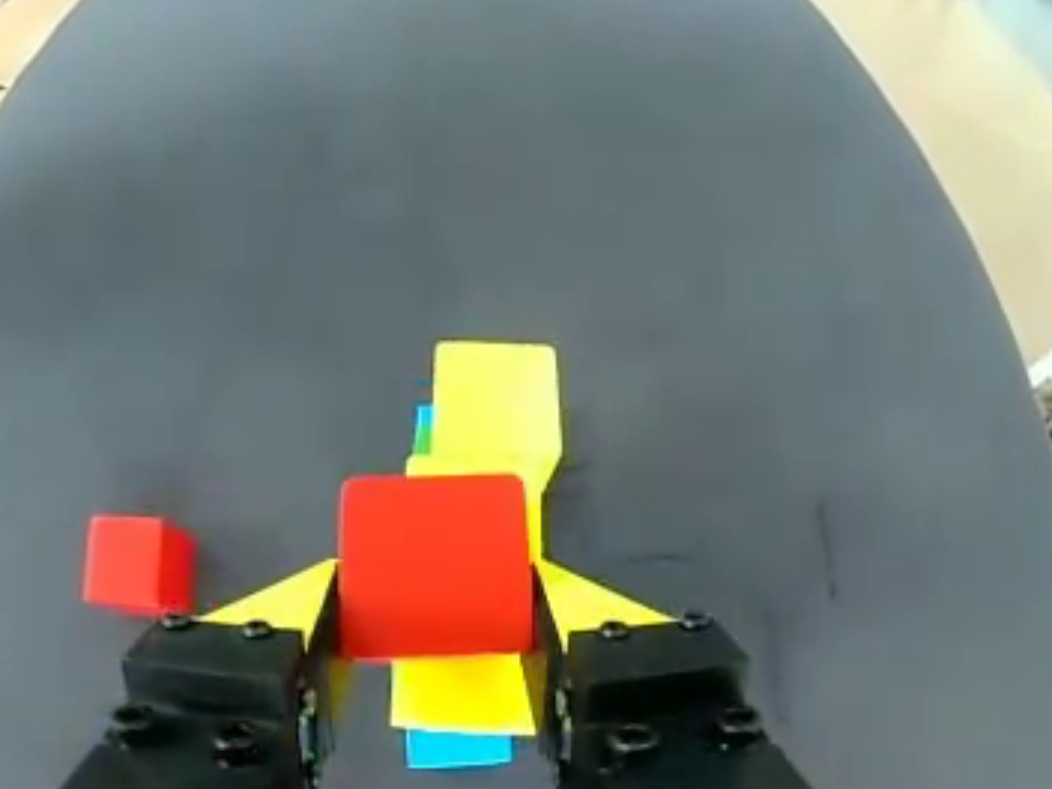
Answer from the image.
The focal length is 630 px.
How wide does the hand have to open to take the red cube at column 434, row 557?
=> 3.1 cm
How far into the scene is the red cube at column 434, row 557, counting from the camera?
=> 9.8 cm
